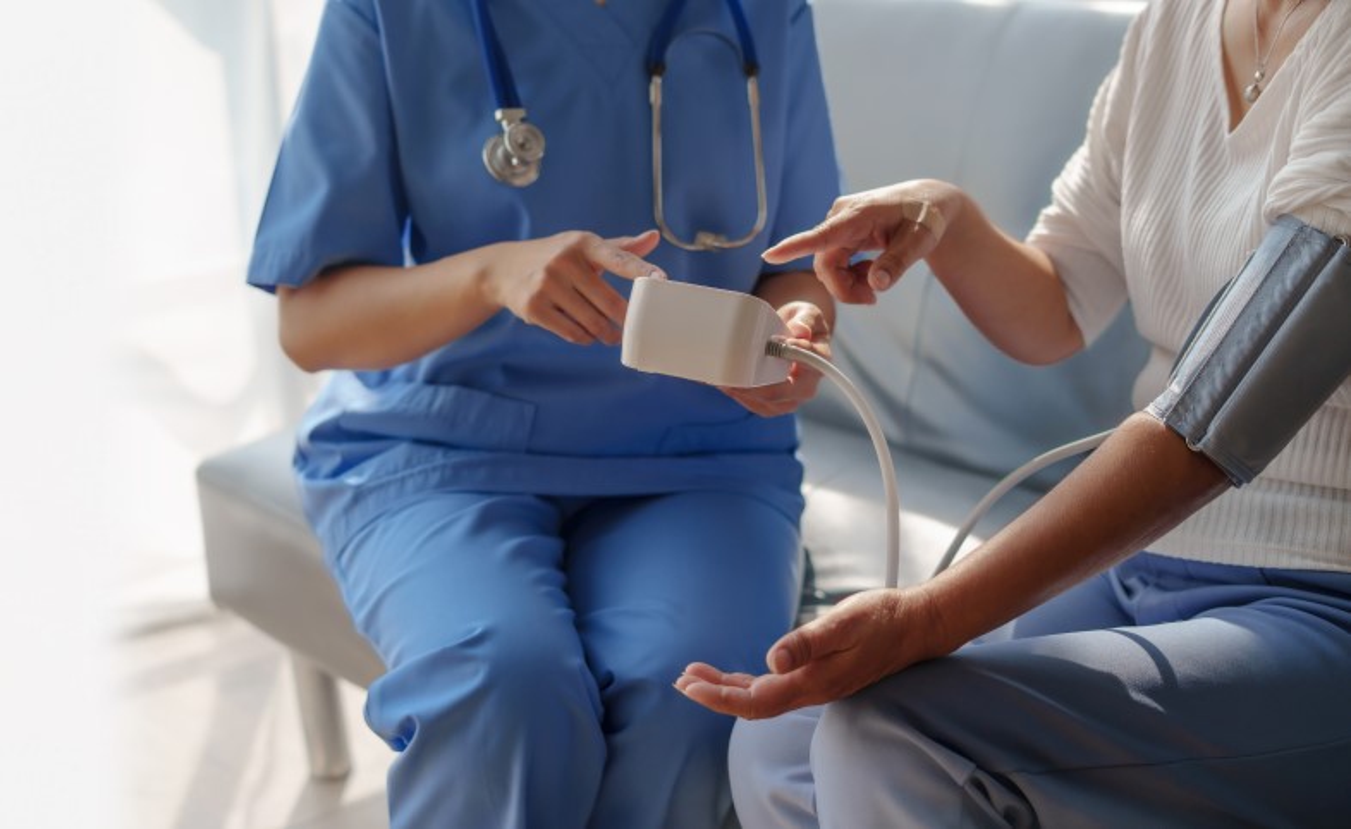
the sofa leg measured length = 0.14 metres
the sofa leg width, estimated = 0.05 metres
the sofa leg z-depth = 2.68 metres
